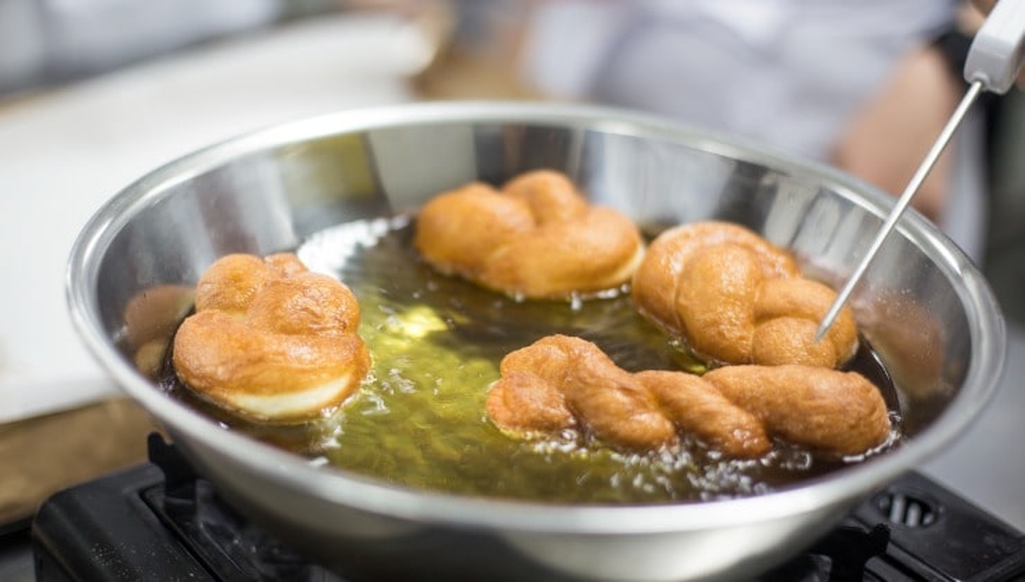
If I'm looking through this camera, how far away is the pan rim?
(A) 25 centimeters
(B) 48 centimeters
B
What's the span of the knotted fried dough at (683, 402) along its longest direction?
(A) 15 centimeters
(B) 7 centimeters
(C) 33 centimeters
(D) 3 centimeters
A
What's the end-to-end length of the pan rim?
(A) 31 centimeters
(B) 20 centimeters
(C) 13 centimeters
A
